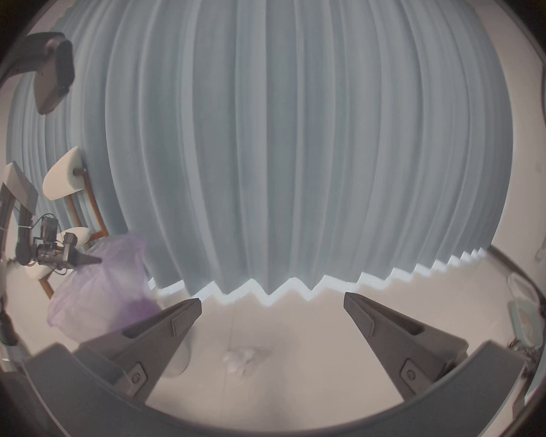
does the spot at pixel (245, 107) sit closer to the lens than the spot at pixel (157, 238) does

Yep.

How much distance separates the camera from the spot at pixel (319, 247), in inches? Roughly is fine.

Approx. 23 inches.

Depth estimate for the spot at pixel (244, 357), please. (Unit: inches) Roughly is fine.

Approx. 16 inches.

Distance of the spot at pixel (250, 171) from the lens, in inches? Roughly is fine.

Approx. 19 inches.

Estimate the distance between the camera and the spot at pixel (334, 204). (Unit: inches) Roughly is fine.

Approx. 22 inches.

